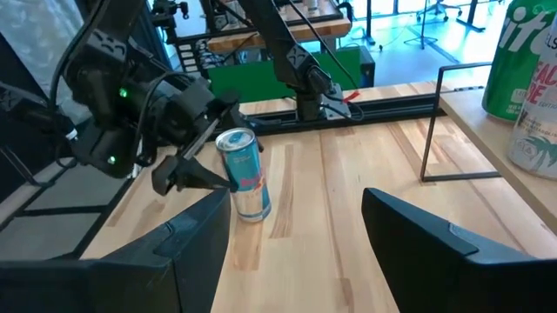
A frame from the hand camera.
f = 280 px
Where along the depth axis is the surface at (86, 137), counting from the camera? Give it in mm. Approx. 363 mm
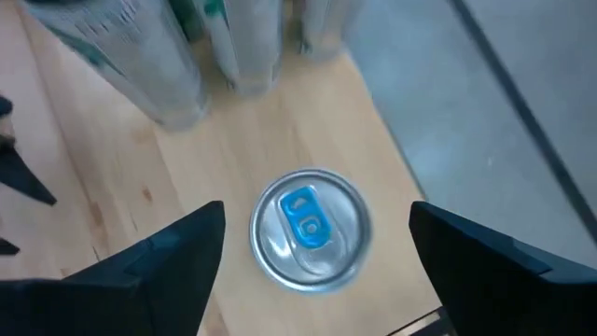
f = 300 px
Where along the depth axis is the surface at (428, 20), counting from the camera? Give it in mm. Approx. 1262 mm
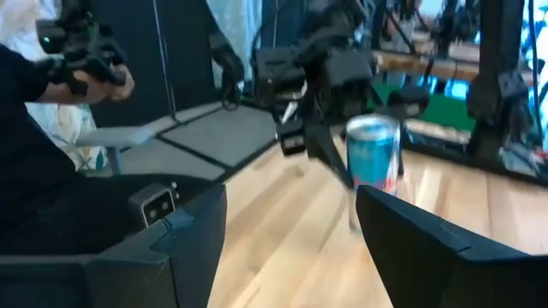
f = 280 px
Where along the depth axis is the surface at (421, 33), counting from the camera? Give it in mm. Approx. 1576 mm
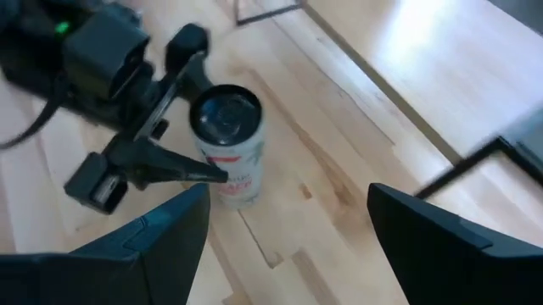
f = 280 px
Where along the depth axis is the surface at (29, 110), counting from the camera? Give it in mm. Approx. 383 mm
